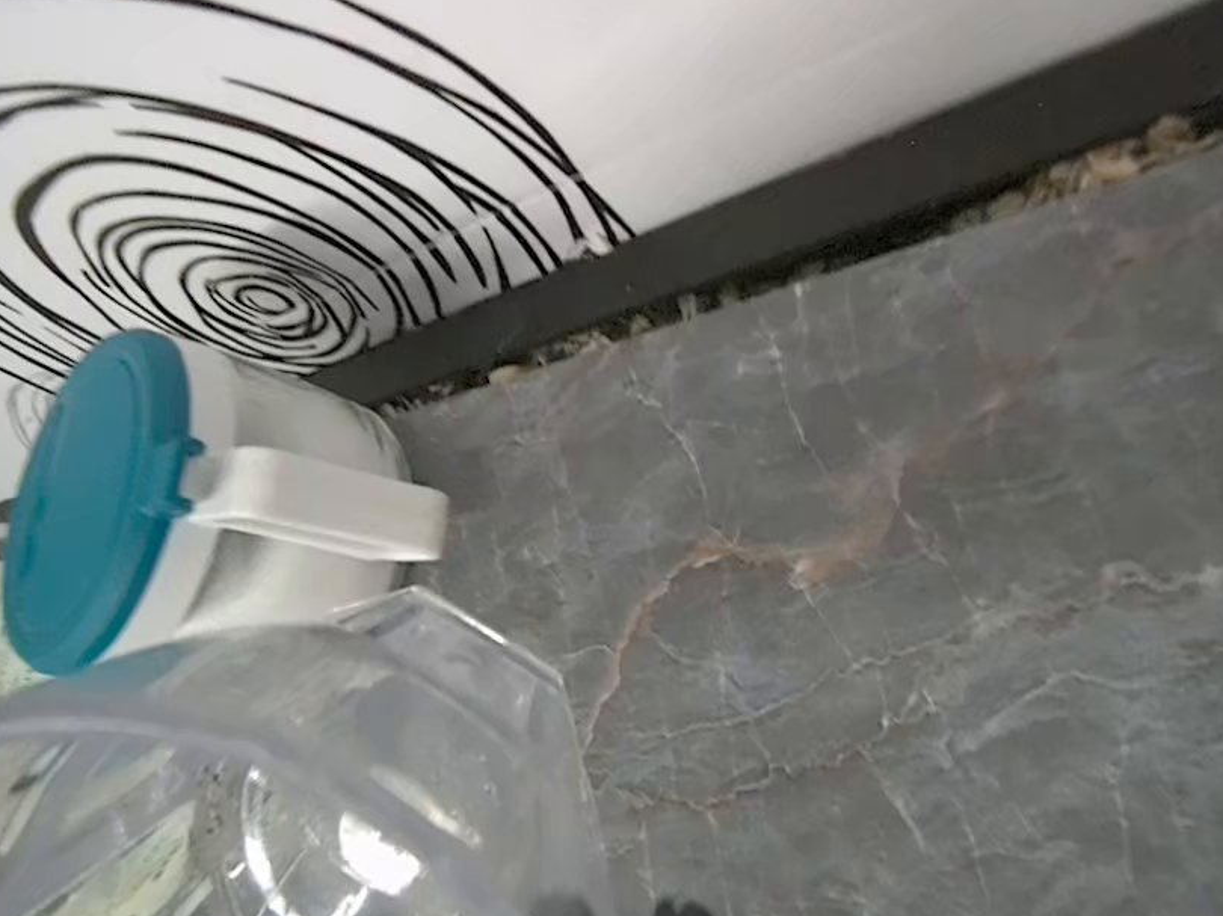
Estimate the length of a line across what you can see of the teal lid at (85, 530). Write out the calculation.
Physical size ≈ 8.6 cm
Endpoints: (28, 663), (169, 340)
Apparent size = √((169 - 28)² + (663 - 340)²) = 352 px
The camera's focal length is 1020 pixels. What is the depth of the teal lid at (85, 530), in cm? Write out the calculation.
Depth = focal length · physical size / apparent size = 1020 · 8.6 / 352 = 24.9 cm
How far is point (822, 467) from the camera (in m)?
0.210
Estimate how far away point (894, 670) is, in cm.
18.8
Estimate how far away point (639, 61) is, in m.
0.240
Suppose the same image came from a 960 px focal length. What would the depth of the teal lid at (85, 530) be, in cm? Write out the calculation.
Depth = focal length · physical size / apparent size = 960 · 8.6 / 352 = 23.5 cm
